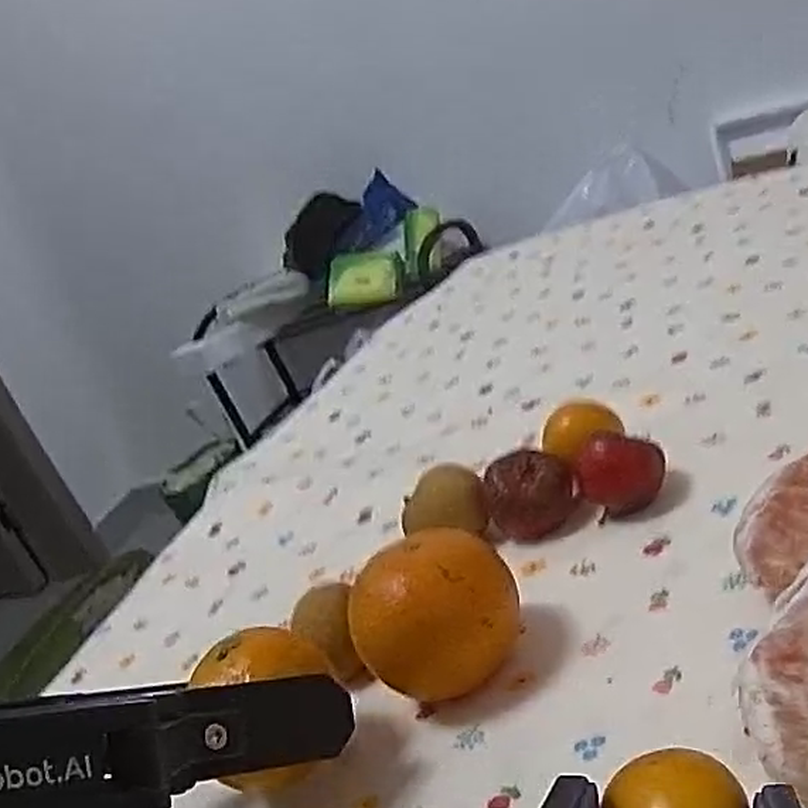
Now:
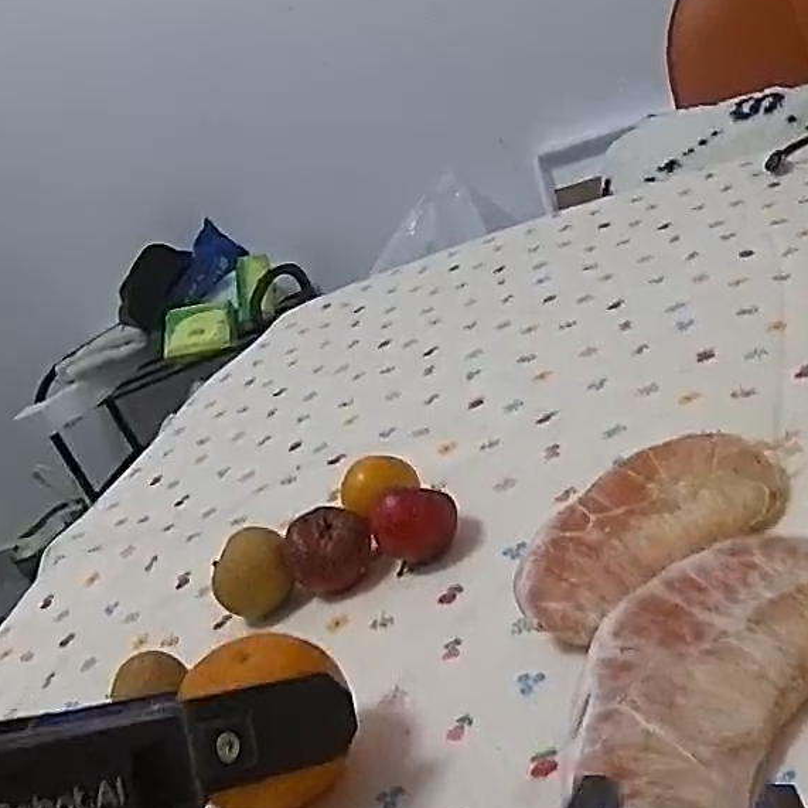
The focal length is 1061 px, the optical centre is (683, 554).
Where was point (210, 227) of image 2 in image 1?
[380, 178]
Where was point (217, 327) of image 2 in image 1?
[383, 277]
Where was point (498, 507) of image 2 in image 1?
[707, 461]
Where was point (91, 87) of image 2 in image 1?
[263, 34]
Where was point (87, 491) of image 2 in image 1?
[241, 432]
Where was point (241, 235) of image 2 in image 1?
[410, 188]
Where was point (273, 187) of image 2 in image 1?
[446, 143]
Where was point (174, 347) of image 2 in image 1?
[338, 294]
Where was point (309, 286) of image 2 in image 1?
[478, 242]
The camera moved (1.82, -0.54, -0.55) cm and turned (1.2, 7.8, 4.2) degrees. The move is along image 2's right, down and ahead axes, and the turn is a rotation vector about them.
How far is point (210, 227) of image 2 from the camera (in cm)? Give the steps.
In image 1: (380, 178)
Lens distortion: too large to triangulate
Depth ≈ 179.0 cm
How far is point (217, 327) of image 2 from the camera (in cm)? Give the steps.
In image 1: (383, 277)
Lens distortion: too large to triangulate
Depth ≈ 174.9 cm
